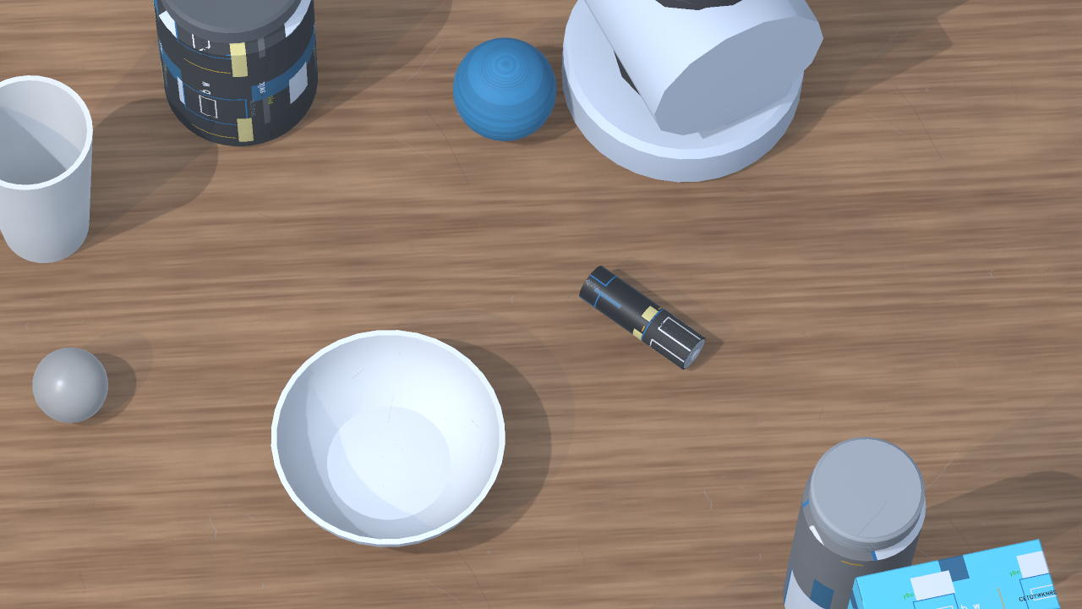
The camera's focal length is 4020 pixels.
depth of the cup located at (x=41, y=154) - 216 centimeters
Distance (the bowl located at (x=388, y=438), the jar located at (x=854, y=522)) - 29 centimeters
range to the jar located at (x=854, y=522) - 196 centimeters
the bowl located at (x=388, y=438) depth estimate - 213 centimeters
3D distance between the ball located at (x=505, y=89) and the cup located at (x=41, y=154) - 25 centimeters
